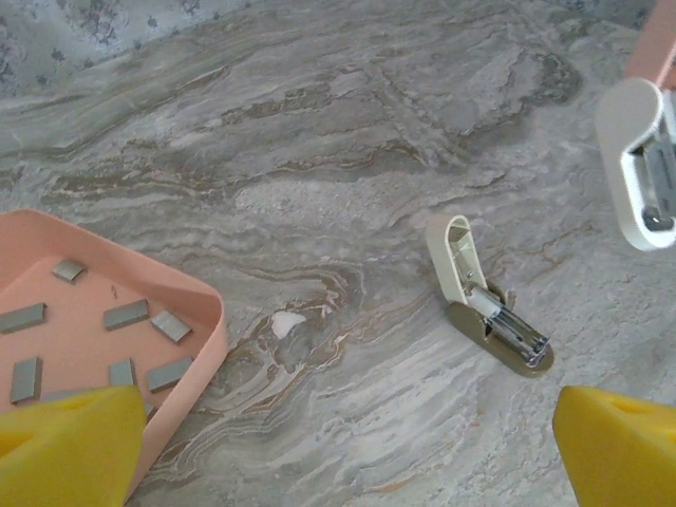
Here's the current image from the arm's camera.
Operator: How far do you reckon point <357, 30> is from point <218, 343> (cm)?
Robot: 45.6
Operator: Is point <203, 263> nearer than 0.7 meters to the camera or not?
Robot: yes
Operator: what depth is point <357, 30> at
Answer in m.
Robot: 0.523
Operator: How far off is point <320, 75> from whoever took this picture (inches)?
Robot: 17.9
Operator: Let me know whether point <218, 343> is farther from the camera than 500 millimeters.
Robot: no
